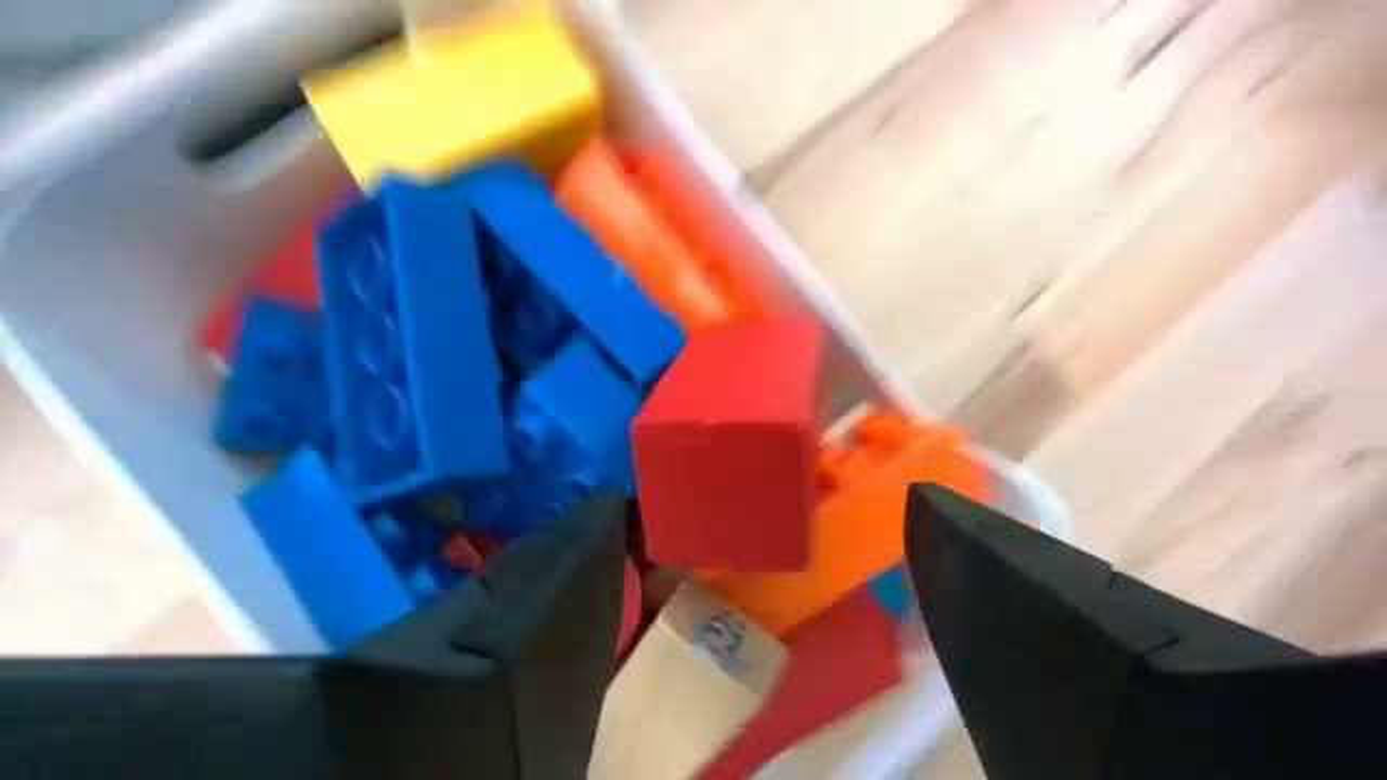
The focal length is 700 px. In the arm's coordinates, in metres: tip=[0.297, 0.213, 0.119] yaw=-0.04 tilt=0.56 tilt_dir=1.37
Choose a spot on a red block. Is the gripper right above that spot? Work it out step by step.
Red block: at (724, 430)
Going straight down, the gripper lands at: (749, 522)
Error right in the image ≈ -0.006 m
Error up in the image ≈ 0.015 m
Image right, in the arm's axes = (cos(yaw), sin(yaw)) = (cos(-0.04), sin(-0.04)) = (0.999, -0.040)
Image up, in the arm's axes = (-sin(yaw), cos(yaw)) = (0.040, 0.999)
Move = error right * image right + error up * image up = -0.006 * (0.999, -0.040) + 0.015 * (0.040, 0.999) = (-0.005, 0.015) m
Goal = tip + move = (0.297, 0.213) + (-0.005, 0.015) = (0.292, 0.228) m
Length of the move = sqrt((-0.005)^2 + 0.015^2) = 0.016 m
Lined up (within 0.02 m)? 0.016 < 0.02, so yes
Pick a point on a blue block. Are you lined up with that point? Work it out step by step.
Blue block: at (412, 356)
Going straight down, the gripper lands at: (749, 522)
Error right in the image ≈ -0.063 m
Error up in the image ≈ 0.031 m
Image right, in the arm's axes = (cos(yaw), sin(yaw)) = (cos(-0.04), sin(-0.04)) = (0.999, -0.040)
Image up, in the arm's axes = (-sin(yaw), cos(yaw)) = (0.040, 0.999)
Move = error right * image right + error up * image up = -0.063 * (0.999, -0.040) + 0.031 * (0.040, 0.999) = (-0.062, 0.033) m
Goal = tip + move = (0.297, 0.213) + (-0.062, 0.033) = (0.235, 0.246) m
Length of the move = sqrt((-0.062)^2 + 0.033^2) = 0.070 m
Lined up (within 0.02 m)? 0.070 >= 0.02, so no
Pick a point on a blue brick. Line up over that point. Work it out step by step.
Blue brick: at (579, 284)
Going straight down, the gripper lands at: (749, 522)
Error right in the image ≈ -0.034 m
Error up in the image ≈ 0.054 m
Image right, in the arm's axes = (cos(yaw), sin(yaw)) = (cos(-0.04), sin(-0.04)) = (0.999, -0.040)
Image up, in the arm's axes = (-sin(yaw), cos(yaw)) = (0.040, 0.999)
Move = error right * image right + error up * image up = -0.034 * (0.999, -0.040) + 0.054 * (0.040, 0.999) = (-0.032, 0.055) m
Goal = tip + move = (0.297, 0.213) + (-0.032, 0.055) = (0.265, 0.268) m
Length of the move = sqrt((-0.032)^2 + 0.055^2) = 0.064 m
Lined up before the move (within 0.02 m)? 0.064 >= 0.02, so no
